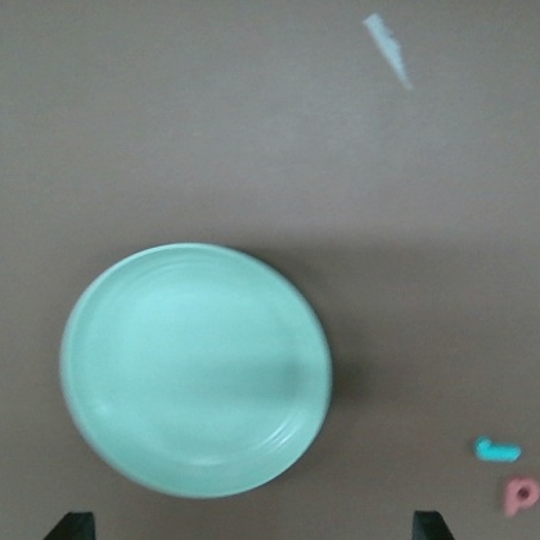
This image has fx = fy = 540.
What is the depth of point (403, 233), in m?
0.39
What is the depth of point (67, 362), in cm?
39.7
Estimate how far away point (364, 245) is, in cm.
39.1
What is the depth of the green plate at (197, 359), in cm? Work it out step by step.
Actual size ~ 20.0 cm
Opposite edges: (61, 370), (330, 370)
Apparent size = 330 - 61 = 269 px
Distance from the camera = focal length * actual size / apparent size = 540 * 20.0 / 269 = 40.1 cm
